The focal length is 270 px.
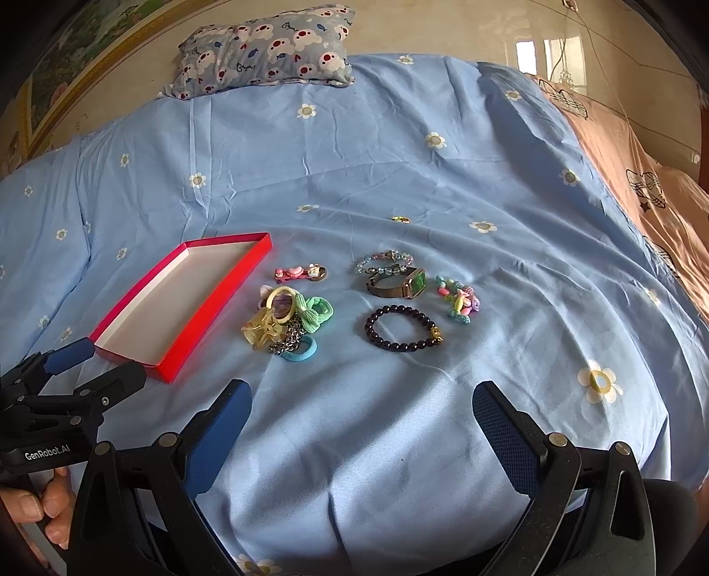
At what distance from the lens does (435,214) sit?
0.451m

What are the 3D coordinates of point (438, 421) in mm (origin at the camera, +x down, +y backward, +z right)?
(79, -168, 53)

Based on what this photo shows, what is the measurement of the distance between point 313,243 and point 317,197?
0.199m

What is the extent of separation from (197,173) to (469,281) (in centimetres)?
67.3

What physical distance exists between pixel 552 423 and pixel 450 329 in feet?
0.405

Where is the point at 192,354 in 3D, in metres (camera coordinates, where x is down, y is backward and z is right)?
(0.053, -0.250, -0.180)

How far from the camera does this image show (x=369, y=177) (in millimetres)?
546

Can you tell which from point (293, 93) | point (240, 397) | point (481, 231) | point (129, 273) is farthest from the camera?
point (293, 93)

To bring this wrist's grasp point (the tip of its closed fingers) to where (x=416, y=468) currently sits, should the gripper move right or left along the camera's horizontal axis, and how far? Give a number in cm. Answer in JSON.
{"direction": "right", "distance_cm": 3.5}

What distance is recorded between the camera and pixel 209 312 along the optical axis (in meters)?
0.281

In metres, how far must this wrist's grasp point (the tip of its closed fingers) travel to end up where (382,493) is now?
0.081

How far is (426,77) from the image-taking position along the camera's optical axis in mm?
519

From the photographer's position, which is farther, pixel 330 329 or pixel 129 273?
pixel 129 273

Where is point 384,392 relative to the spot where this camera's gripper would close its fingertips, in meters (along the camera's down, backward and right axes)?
(0.027, -0.062, 0.017)

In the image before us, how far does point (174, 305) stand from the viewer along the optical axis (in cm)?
33.4

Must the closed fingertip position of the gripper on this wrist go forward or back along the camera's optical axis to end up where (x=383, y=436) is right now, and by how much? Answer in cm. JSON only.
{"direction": "forward", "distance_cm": 3.0}

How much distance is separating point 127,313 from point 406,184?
579 millimetres

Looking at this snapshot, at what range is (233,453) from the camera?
154 millimetres

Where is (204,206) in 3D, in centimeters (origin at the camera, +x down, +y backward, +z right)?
(-24.5, -56.8, -38.6)

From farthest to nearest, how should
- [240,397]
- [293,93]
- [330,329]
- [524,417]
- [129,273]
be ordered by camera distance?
[293,93]
[129,273]
[330,329]
[240,397]
[524,417]

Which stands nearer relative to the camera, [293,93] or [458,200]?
[458,200]

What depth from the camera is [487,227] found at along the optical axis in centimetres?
39.7

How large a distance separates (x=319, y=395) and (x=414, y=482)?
9.2 centimetres

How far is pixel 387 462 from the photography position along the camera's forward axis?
5.95 inches

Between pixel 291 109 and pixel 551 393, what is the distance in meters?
0.750

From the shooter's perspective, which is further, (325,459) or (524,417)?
(325,459)

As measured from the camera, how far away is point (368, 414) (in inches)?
6.99
